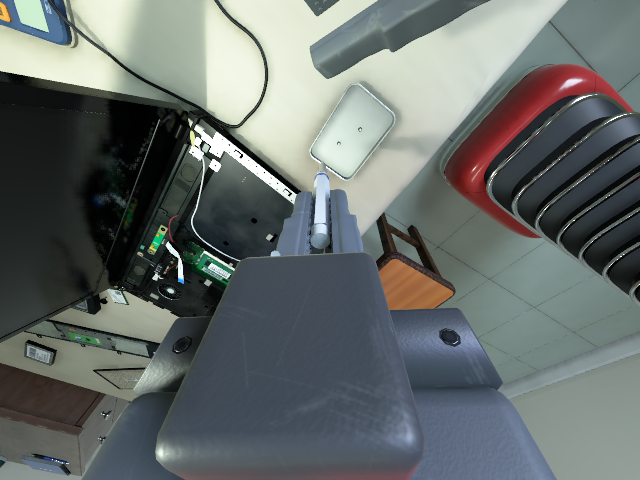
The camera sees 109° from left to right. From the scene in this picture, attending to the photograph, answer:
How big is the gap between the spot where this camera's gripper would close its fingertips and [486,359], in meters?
0.132

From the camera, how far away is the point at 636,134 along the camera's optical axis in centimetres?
57.9

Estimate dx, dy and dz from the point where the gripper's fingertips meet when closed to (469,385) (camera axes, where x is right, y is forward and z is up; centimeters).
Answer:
(3.0, -11.9, -5.8)

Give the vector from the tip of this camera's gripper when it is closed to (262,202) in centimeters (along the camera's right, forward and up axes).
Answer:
(-7.8, 14.0, 2.2)

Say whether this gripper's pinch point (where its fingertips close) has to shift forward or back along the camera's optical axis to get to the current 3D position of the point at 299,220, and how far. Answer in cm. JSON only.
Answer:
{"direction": "back", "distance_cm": 3.9}

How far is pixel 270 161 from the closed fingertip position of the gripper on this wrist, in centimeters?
16.3

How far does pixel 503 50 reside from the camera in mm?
220

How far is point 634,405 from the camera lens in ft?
4.431

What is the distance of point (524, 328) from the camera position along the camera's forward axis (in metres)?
1.528

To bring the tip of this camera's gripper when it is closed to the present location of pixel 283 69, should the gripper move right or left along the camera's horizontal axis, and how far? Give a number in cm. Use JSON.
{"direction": "left", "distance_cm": 3.9}

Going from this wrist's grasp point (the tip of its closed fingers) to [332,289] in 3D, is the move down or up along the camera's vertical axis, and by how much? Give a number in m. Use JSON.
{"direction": "down", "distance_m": 0.037}

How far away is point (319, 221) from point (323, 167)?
96mm

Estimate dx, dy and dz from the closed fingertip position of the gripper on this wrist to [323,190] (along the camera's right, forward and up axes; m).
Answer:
(0.001, -0.004, 0.007)

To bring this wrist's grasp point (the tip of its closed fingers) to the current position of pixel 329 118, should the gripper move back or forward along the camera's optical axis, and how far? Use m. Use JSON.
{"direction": "forward", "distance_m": 0.087}

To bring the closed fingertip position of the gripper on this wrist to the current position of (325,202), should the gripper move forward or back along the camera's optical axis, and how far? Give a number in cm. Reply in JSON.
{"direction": "back", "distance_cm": 1.9}

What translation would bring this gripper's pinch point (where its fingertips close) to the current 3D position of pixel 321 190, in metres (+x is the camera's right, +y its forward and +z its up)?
(0.000, -0.004, 0.007)

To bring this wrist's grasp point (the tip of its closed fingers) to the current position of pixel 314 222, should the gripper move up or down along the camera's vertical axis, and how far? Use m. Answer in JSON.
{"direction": "down", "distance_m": 0.018}

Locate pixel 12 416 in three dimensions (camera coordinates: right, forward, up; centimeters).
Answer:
(-92.6, 69.4, -53.2)
